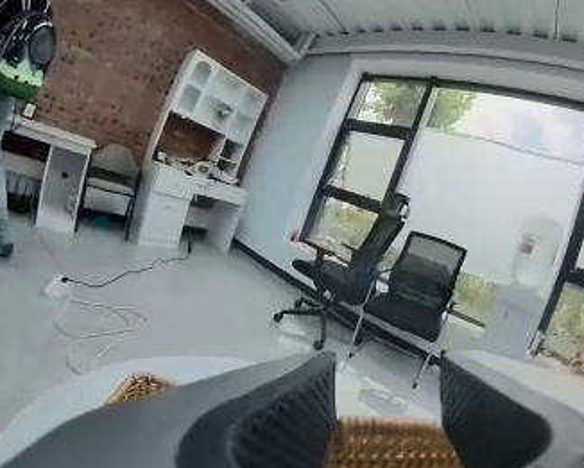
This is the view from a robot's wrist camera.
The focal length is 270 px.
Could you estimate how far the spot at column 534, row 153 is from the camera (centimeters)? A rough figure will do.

About 162 cm.

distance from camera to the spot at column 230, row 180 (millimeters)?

It's 3034 mm away.

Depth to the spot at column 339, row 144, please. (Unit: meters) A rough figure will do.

About 3.03 m.

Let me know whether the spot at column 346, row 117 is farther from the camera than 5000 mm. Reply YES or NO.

NO

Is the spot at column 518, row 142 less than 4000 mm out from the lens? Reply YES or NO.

YES

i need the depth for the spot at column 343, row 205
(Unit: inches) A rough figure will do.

Approximately 118 in.

